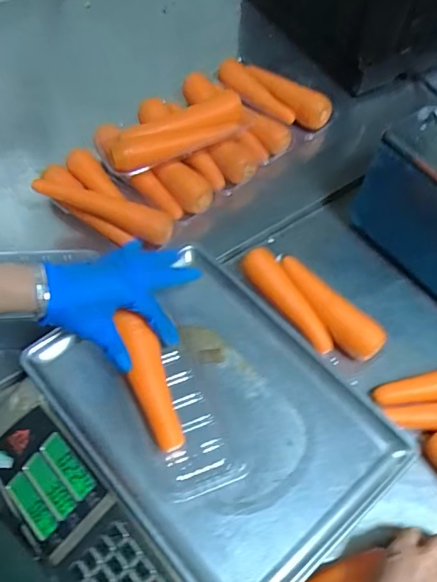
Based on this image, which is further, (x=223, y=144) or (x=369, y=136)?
(x=369, y=136)

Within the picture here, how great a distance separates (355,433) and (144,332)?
23.3 centimetres

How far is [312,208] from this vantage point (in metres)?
0.780

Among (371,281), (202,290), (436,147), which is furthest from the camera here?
(371,281)

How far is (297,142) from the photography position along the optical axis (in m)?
0.824

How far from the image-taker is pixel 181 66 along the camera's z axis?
1.283 meters

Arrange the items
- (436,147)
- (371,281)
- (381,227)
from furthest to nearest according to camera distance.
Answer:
(381,227) > (371,281) > (436,147)

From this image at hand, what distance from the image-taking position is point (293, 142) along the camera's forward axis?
2.697ft

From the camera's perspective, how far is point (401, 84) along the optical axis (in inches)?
35.48

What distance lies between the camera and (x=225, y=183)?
76.2cm

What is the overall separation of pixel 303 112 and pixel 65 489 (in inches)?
26.46

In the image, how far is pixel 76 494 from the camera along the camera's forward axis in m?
0.477

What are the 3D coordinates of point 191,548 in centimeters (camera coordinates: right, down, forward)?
(-2.4, 22.7, 41.4)

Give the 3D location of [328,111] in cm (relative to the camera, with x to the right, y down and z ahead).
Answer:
(17.6, -28.7, 82.5)

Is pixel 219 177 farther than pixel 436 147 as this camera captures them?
Yes

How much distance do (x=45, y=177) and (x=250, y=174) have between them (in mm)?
303

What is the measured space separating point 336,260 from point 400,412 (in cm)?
24.4

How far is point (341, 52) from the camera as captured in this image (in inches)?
34.45

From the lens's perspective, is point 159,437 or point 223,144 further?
point 223,144

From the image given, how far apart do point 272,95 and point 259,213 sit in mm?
209

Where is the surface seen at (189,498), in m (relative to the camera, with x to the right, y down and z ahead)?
(-0.027, 0.192, 0.436)

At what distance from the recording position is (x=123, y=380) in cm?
49.7

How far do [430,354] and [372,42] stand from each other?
1.703 ft
